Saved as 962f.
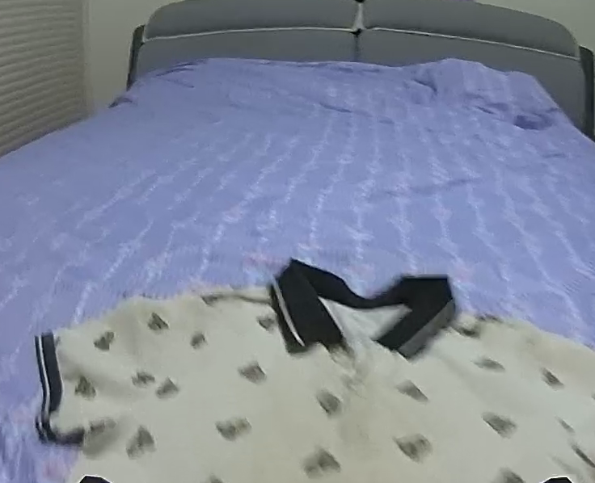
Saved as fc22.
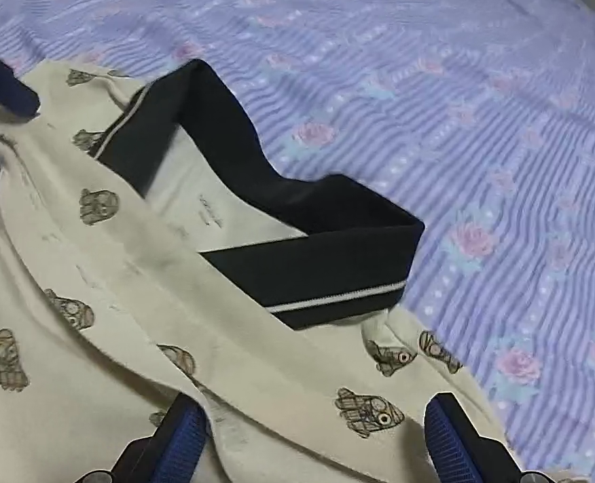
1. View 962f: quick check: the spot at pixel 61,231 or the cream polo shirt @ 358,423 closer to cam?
the cream polo shirt @ 358,423
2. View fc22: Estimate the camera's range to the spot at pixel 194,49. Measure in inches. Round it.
10 in
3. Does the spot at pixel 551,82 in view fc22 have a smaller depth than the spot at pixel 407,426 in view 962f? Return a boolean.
false
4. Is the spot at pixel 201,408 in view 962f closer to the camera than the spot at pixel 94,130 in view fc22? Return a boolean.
false
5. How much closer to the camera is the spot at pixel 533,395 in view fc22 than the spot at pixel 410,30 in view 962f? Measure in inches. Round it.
62 in
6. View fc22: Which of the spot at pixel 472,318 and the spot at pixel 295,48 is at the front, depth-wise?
the spot at pixel 472,318
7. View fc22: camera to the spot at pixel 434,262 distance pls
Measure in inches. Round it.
7 in
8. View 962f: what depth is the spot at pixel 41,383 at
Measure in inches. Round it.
13 in
